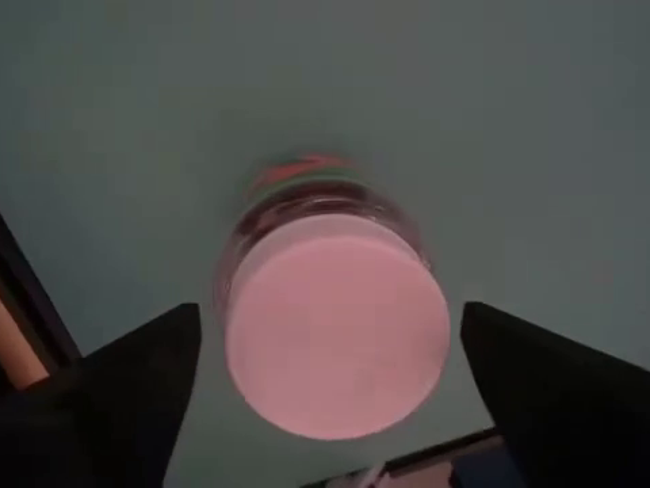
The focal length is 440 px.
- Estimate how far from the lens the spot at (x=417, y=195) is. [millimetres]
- Approximately 195 mm.
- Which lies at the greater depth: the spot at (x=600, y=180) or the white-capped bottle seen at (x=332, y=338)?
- The spot at (x=600, y=180) is deeper.
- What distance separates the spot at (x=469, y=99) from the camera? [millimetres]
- Roughly 186 mm from the viewpoint.
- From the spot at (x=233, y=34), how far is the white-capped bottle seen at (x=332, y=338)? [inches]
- About 5.1 in apart.
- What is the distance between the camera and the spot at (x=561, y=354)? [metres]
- The camera is 0.077 m from the spot at (x=561, y=354).
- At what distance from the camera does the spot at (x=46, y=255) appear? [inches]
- About 7.0 in.
